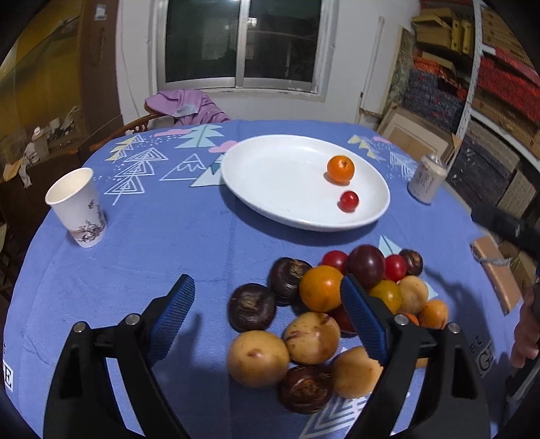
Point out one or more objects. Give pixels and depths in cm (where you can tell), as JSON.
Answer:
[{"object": "small red tomato", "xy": [348, 200], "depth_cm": 26.0}, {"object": "orange tangerine", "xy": [340, 168], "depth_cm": 31.2}, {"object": "drink can", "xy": [427, 182], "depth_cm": 30.4}, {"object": "white plate", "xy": [270, 176], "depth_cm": 32.1}, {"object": "paper cup", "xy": [78, 206]}]

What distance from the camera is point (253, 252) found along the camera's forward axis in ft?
0.73

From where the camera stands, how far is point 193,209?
26.4cm

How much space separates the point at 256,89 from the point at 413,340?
145.9 cm

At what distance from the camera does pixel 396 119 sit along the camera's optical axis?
116.4 centimetres

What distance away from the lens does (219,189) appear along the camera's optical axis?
0.30 meters

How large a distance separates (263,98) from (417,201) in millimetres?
1191

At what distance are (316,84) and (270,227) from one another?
57.17 inches

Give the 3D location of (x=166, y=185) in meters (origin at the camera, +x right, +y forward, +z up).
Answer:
(-0.160, 0.300, 0.059)

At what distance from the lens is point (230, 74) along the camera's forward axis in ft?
3.73

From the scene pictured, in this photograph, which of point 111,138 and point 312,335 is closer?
point 312,335

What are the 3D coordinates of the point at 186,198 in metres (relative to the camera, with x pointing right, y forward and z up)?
(-0.114, 0.279, 0.034)

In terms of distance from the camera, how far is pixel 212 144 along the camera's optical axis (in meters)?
0.41

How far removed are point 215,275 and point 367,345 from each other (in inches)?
6.23

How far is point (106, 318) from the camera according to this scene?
0.14 meters

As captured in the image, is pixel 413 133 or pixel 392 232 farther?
pixel 413 133

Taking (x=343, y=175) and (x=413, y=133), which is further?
(x=413, y=133)

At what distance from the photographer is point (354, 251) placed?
0.17 metres
